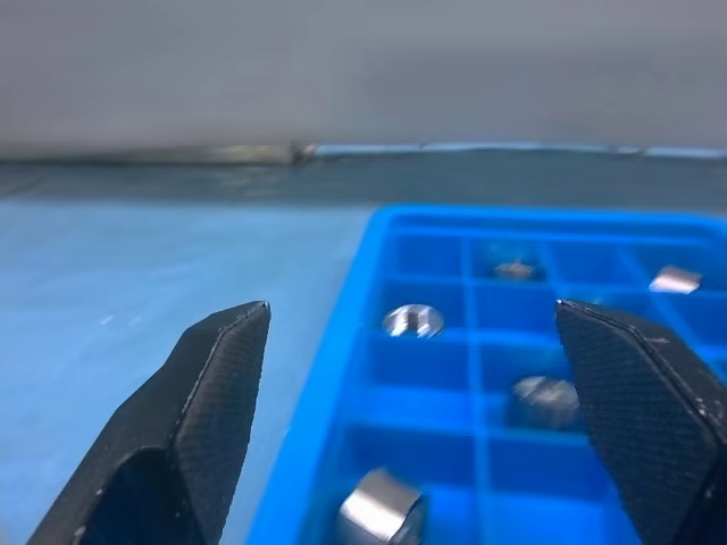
the spot at pixel <219, 469> observed depth (cm) = 7.3
straight-line distance the spot at pixel <539, 285> to the spot at pixel <362, 345> (cm) = 11.3
3D dist the spot at pixel <34, 412> to the spot at pixel <454, 353> (cm) = 22.1
straight-line distance the spot at pixel <354, 419> to the spot at pixel <457, 459> (cm) = 4.2
the spot at pixel <34, 412> distance to camera (cm) = 22.8
